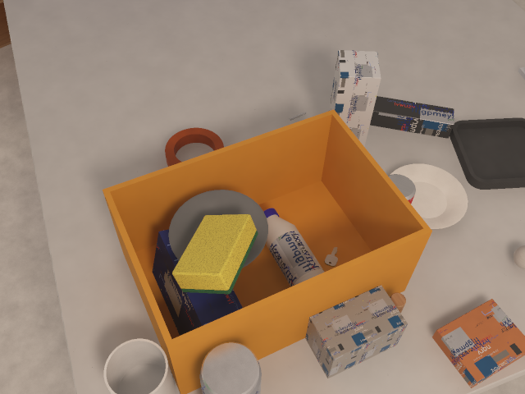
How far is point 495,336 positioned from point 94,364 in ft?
1.915

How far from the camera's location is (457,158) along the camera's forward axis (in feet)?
3.522

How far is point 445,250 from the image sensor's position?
0.946 metres

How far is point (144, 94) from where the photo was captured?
45.73 inches

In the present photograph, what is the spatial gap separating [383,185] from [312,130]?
0.505 feet

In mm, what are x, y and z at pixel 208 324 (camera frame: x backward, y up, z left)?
(-674, -152, 64)

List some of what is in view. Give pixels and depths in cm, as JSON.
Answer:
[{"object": "plate", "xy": [435, 194], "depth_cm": 101.3}, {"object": "box", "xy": [481, 342], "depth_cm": 81.8}]

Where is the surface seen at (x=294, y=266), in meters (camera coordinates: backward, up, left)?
(-0.858, -0.105, -0.049)

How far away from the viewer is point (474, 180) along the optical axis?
101.9 centimetres

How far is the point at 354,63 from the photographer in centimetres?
93.8

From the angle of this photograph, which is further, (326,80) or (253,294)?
(326,80)

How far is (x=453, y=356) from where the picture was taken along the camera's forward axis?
2.677ft

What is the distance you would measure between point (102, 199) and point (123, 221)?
161 mm

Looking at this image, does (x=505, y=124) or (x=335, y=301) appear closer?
(x=335, y=301)

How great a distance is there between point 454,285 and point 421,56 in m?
0.576

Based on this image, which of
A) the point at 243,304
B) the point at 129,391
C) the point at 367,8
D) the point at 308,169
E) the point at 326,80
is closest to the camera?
the point at 129,391

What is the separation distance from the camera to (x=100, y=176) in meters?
1.027

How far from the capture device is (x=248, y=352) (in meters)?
0.693
